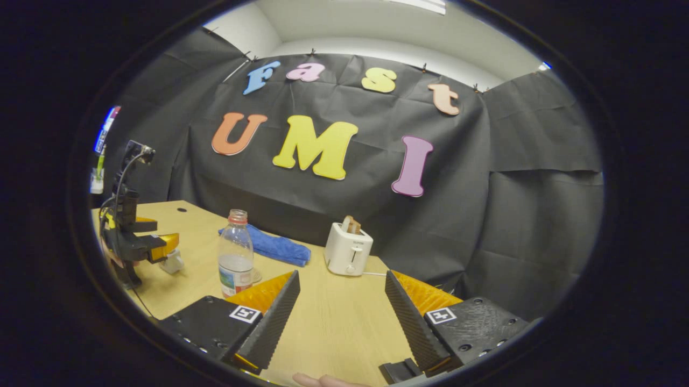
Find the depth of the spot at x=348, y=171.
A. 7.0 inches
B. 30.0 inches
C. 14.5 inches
B.
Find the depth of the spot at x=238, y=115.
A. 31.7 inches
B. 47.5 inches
A.
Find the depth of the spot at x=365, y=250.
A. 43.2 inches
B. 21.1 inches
B.
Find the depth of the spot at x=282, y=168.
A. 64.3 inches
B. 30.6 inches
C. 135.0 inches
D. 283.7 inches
B.
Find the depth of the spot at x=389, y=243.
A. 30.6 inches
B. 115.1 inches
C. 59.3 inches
A.
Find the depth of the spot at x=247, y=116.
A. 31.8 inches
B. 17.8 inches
A.
